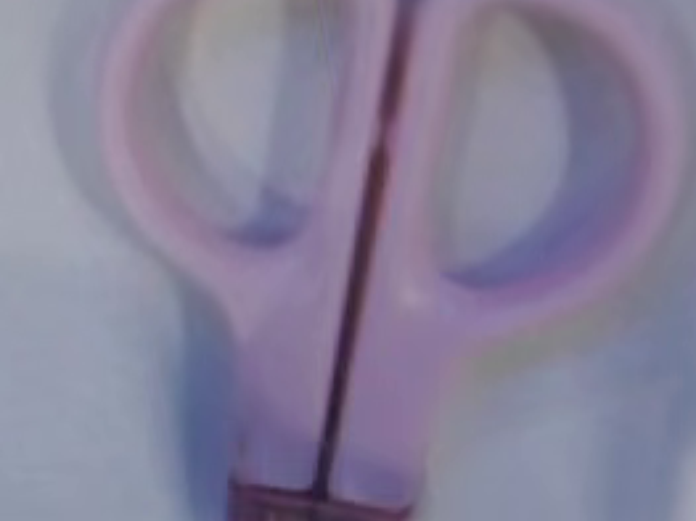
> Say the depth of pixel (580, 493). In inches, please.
5.3 inches
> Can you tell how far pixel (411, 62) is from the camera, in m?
0.120 meters
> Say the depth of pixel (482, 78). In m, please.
0.121 meters
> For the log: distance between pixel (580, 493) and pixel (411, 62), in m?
0.048 meters
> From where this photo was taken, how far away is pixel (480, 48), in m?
0.120 meters
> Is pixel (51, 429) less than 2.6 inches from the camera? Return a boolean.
false
